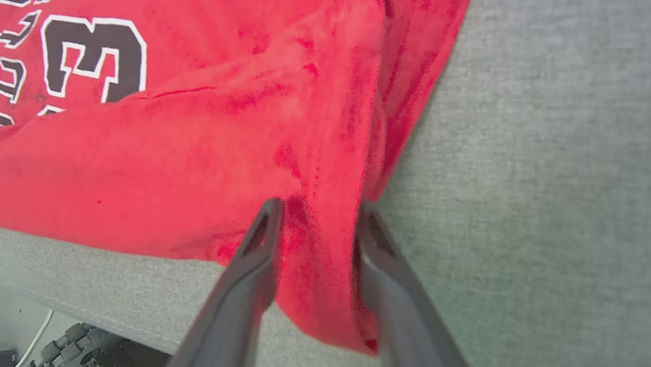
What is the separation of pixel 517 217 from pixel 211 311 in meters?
0.092

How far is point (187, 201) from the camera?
0.461 ft

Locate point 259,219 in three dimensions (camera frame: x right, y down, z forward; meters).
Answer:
(-0.020, 0.011, 0.099)

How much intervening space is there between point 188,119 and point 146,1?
0.066 metres

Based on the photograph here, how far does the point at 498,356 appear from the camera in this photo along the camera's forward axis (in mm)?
106

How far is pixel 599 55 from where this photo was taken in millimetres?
99

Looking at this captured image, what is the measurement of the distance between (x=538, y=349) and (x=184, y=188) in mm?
140

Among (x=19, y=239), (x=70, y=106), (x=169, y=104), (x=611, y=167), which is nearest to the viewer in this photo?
(x=611, y=167)

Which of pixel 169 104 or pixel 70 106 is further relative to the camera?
pixel 70 106

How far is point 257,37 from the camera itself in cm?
13.7

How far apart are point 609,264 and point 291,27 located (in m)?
0.129

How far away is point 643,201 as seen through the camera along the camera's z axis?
9.4 cm

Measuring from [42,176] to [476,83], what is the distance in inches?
8.12

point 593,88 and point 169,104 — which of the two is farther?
point 169,104

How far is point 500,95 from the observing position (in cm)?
10.7

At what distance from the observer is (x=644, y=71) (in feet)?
0.311

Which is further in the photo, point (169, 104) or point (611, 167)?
point (169, 104)

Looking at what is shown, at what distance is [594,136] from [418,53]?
2.32 inches

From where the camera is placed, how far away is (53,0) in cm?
17.5

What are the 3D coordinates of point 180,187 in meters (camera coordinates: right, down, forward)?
(-0.062, 0.001, 0.141)

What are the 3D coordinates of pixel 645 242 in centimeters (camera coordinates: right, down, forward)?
(9.0, 1.7, 9.4)

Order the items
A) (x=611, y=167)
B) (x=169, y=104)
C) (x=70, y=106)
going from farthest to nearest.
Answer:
(x=70, y=106)
(x=169, y=104)
(x=611, y=167)

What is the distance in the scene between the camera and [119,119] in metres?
0.149
